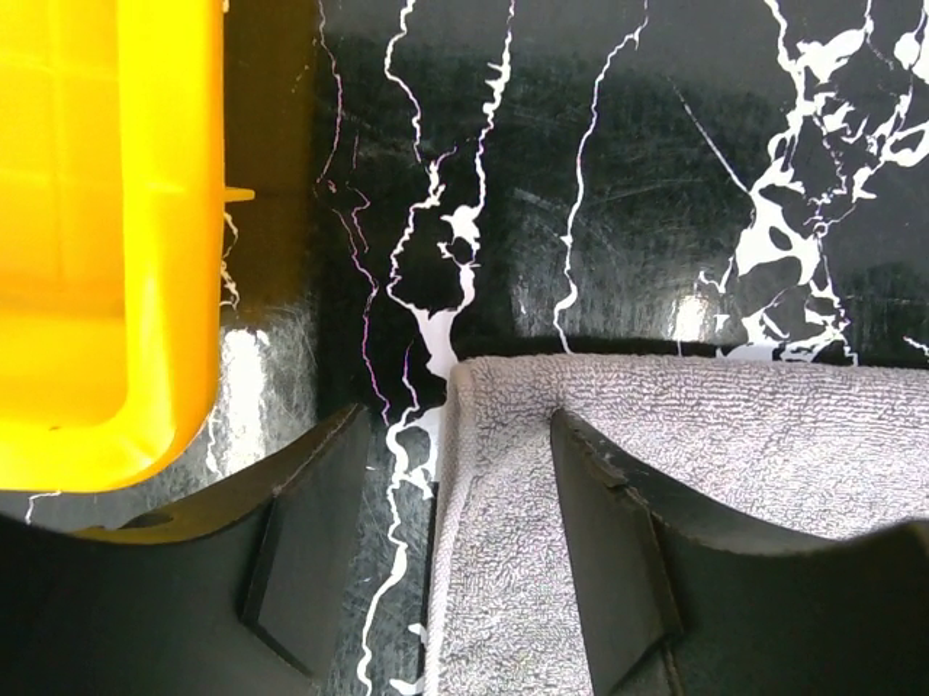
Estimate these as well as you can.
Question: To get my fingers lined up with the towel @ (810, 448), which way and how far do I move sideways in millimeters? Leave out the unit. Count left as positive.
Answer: -108

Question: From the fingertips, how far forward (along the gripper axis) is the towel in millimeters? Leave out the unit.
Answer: 8

